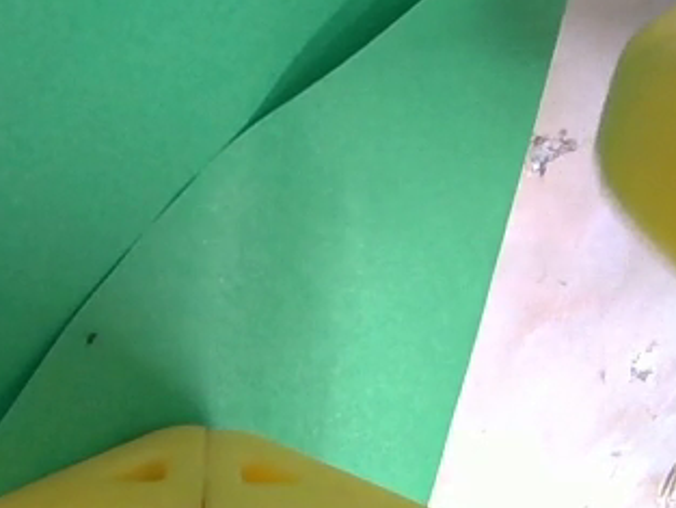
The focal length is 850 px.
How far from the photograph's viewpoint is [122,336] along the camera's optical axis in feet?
0.27

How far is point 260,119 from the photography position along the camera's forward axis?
8.5cm

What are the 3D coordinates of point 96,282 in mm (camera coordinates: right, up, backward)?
(-23, -3, -79)

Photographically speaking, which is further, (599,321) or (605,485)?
(605,485)

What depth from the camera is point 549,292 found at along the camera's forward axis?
129 mm

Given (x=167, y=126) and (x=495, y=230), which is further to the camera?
(x=495, y=230)

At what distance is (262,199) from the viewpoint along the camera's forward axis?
0.09m

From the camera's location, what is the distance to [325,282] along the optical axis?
0.319 feet

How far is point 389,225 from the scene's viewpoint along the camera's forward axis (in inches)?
3.99

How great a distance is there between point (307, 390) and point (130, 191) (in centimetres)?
3.5

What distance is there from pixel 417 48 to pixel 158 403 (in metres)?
0.05

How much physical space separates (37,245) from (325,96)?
0.03 metres

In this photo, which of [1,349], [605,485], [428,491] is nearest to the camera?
[1,349]

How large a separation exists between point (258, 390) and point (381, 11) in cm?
4.3

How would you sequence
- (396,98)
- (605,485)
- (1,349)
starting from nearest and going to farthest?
(1,349) → (396,98) → (605,485)

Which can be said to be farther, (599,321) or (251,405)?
(599,321)

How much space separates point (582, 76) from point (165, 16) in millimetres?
63

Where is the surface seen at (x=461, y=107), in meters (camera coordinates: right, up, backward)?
(0.014, 0.017, -0.103)

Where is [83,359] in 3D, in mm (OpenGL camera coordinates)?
(-24, -10, -81)

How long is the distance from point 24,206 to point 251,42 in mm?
27

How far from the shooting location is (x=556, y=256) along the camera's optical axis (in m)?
0.13

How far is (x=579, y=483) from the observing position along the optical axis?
0.16 metres

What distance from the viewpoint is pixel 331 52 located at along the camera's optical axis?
0.288ft
